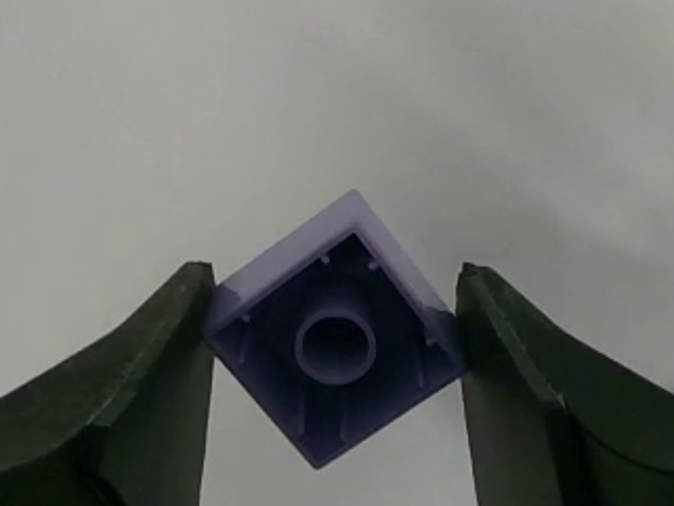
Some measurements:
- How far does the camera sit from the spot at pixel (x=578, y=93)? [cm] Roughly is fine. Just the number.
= 30
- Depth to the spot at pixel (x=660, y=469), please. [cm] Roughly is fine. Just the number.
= 6
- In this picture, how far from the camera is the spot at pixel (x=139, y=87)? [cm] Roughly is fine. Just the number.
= 37
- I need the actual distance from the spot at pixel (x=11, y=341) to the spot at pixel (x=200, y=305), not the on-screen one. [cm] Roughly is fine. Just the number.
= 30
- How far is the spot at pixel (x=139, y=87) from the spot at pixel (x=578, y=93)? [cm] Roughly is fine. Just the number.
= 19
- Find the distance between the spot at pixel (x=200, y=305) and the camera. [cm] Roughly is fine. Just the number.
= 13
